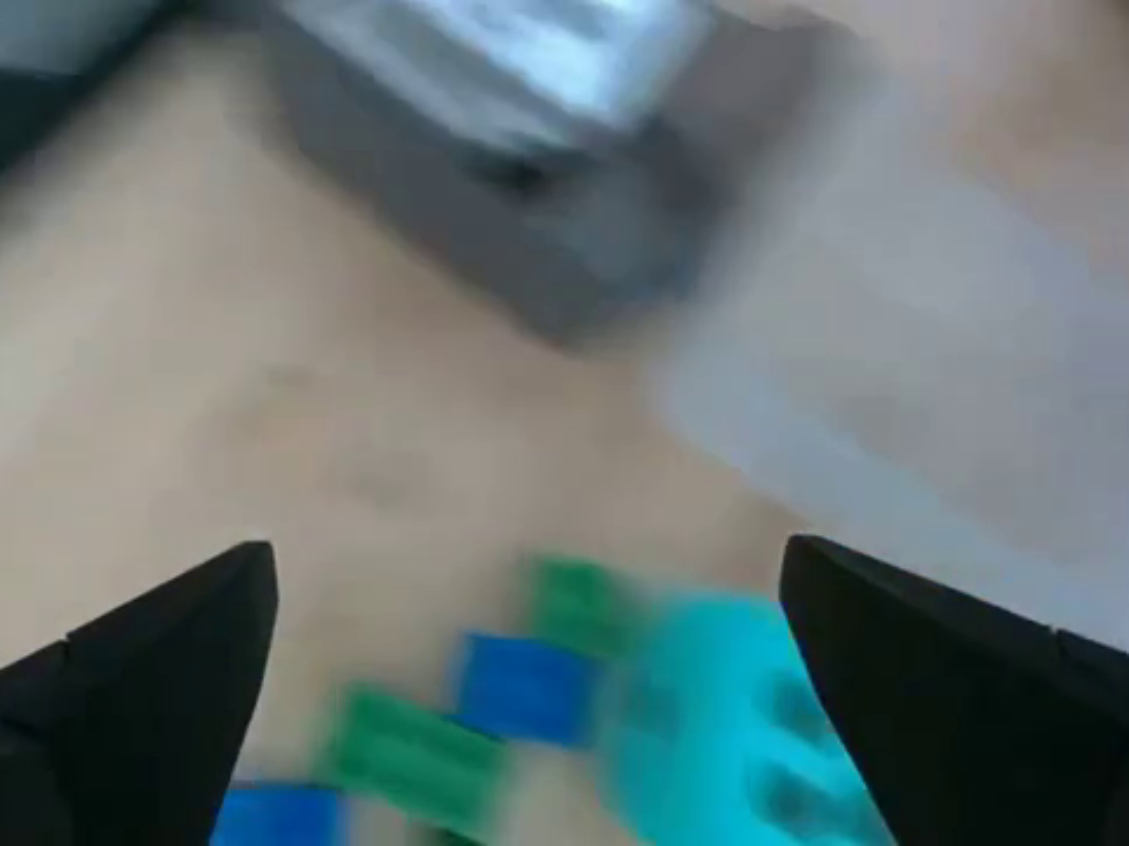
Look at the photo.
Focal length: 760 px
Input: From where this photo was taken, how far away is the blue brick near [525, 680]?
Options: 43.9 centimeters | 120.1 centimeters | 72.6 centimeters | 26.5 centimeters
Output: 26.5 centimeters
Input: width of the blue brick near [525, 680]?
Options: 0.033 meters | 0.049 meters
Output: 0.033 meters
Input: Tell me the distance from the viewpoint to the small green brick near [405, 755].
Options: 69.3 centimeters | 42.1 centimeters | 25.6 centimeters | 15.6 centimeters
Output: 25.6 centimeters
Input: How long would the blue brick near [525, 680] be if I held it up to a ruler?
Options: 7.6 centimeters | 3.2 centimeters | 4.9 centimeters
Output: 4.9 centimeters
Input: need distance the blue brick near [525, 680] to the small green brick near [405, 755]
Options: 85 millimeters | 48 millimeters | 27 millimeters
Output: 48 millimeters
